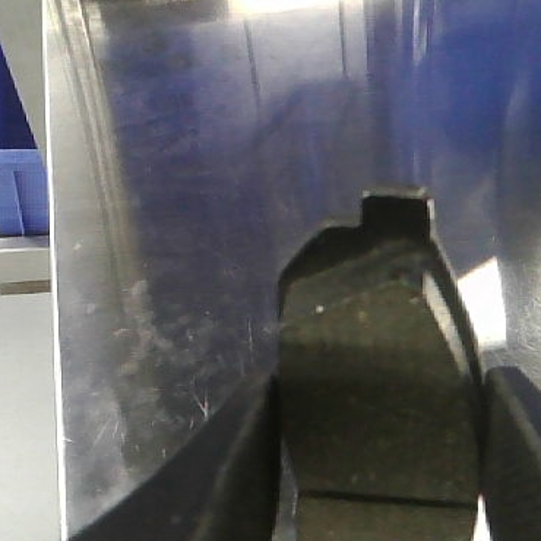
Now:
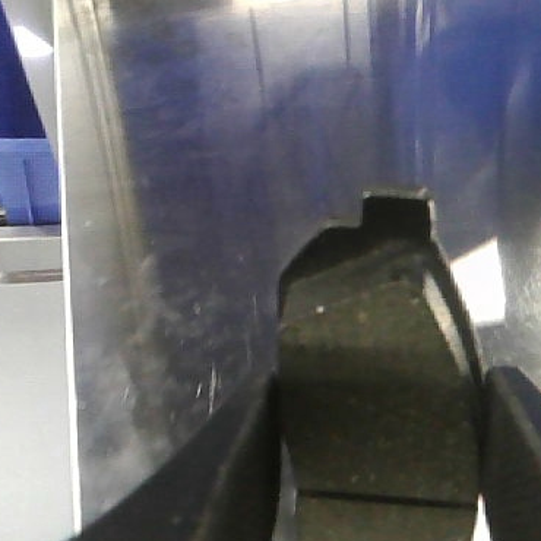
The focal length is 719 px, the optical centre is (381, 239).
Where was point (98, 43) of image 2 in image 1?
[90, 57]
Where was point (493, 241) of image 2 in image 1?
[493, 261]
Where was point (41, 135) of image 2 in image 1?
[32, 145]
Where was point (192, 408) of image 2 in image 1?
[185, 440]
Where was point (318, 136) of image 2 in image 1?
[313, 152]
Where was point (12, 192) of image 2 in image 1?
[3, 203]
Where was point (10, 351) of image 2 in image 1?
[3, 361]
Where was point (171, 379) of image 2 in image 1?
[163, 410]
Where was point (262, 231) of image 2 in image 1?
[257, 252]
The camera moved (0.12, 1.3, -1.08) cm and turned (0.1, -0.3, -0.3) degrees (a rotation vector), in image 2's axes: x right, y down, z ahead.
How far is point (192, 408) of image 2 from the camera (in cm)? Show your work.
In image 1: (185, 440)
Lens distortion: small
Without the rotation = (185, 440) rotated by (-0.1, 0.3, 0.3) degrees = (188, 440)
Parallax in y = 440 - 408 = 32 px
Pixels from centre = 440 - 239 = 201 px
Depth = (focal length × move down - pixels from centre × move ahead) / parallax = (719 × 1.3 - 201 × (-1.08)) / 32 = (934.7 - (-217.08)) / 32 = 1151.78 / 32 = 36.0 cm
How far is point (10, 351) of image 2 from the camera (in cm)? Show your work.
In image 1: (3, 361)
Lens distortion: small
Without the rotation = (3, 361) rotated by (-0.1, 0.3, 0.3) degrees = (7, 360)
Parallax in y = 360 - 351 = 9 px, too small to triangulate
Depth ≈ 118.3 cm
